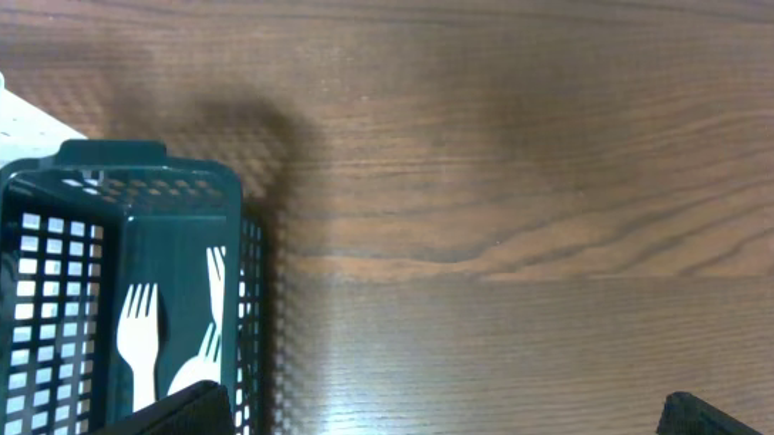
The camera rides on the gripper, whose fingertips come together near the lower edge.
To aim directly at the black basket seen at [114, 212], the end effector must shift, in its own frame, down.
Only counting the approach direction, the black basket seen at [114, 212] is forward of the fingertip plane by 213 mm.
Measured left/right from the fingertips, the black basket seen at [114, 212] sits 218 mm to the left.
